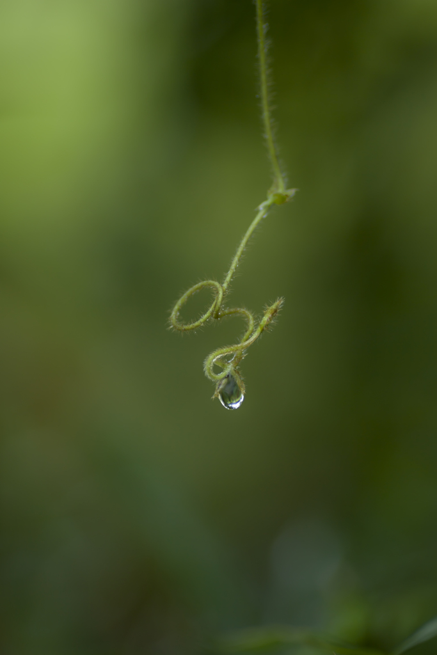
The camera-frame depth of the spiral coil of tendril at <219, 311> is 3.6 inches.
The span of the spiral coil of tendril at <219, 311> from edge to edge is 0.6 inches.
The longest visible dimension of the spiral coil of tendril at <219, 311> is 1.2 inches.
